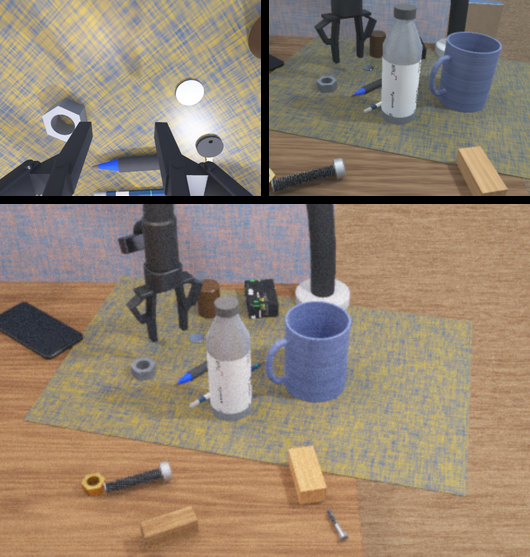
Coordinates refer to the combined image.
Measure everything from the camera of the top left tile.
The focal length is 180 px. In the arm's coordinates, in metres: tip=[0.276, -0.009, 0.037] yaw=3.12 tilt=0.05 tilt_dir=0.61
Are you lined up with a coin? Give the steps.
Coin: at (189, 92)
Where the gripper would land: (127, 103)
Gap right in the picture ≈ 0.054 m
Gap up in the picture ≈ 0.012 m
Picture right, in the arm's axes = (cos(yaw), sin(yaw)) = (cos(3.12), sin(3.12)) = (-1.000, 0.022)
Picture up, in the arm's axes = (-sin(yaw), cos(yaw)) = (-0.022, -1.000)
Move = gap right · picture right + gap up · picture up = 0.054 · (-1.000, 0.022) + 0.012 · (-0.022, -1.000) = (-0.054, -0.011) m
Target = tip + move = (0.276, -0.009) + (-0.054, -0.011) = (0.222, -0.020) m
Length of the move = √((-0.054)² + (-0.011)²) = 0.055 m
Lined up (within 0.02 m)? 0.055 ≥ 0.02, so no
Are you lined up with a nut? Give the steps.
Nut: at (58, 124)
Where the gripper would land: (127, 103)
Gap right in the picture ≈ -0.063 m
Gap up in the picture ≈ -0.019 m
Picture right, in the arm's axes = (cos(yaw), sin(yaw)) = (cos(3.12), sin(3.12)) = (-1.000, 0.022)
Picture up, in the arm's axes = (-sin(yaw), cos(yaw)) = (-0.022, -1.000)
Move = gap right · picture right + gap up · picture up = -0.063 · (-1.000, 0.022) + (-0.019) · (-0.022, -1.000) = (0.063, 0.018) m
Target = tip + move = (0.276, -0.009) + (0.063, 0.018) = (0.339, 0.009) m
Length of the move = √(0.063² + 0.018²) = 0.066 m
Lined up (within 0.02 m)? 0.066 ≥ 0.02, so no
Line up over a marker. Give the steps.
Marker: at (131, 164)
Where the gripper would land: (127, 103)
Gap right in the picture ≈ 0.005 m
Gap up in the picture ≈ -0.060 m
Picture right, in the arm's axes = (cos(yaw), sin(yaw)) = (cos(3.12), sin(3.12)) = (-1.000, 0.022)
Picture up, in the arm's axes = (-sin(yaw), cos(yaw)) = (-0.022, -1.000)
Move = gap right · picture right + gap up · picture up = 0.005 · (-1.000, 0.022) + (-0.060) · (-0.022, -1.000) = (-0.004, 0.060) m
Target = tip + move = (0.276, -0.009) + (-0.004, 0.060) = (0.272, 0.051) m
Length of the move = √((-0.004)² + 0.060²) = 0.060 m
Lined up to begin with (within 0.02 m)? 0.060 ≥ 0.02, so no
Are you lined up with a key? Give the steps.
Key: at (209, 147)
Where the gripper would land: (127, 103)
Gap right in the picture ≈ 0.080 m
Gap up in the picture ≈ -0.043 m
Picture right, in the arm's axes = (cos(yaw), sin(yaw)) = (cos(3.12), sin(3.12)) = (-1.000, 0.022)
Picture up, in the arm's axes = (-sin(yaw), cos(yaw)) = (-0.022, -1.000)
Move = gap right · picture right + gap up · picture up = 0.080 · (-1.000, 0.022) + (-0.043) · (-0.022, -1.000) = (-0.079, 0.045) m
Target = tip + move = (0.276, -0.009) + (-0.079, 0.045) = (0.197, 0.036) m
Length of the move = √((-0.079)² + 0.045²) = 0.091 m
Lined up (within 0.02 m)? 0.091 ≥ 0.02, so no
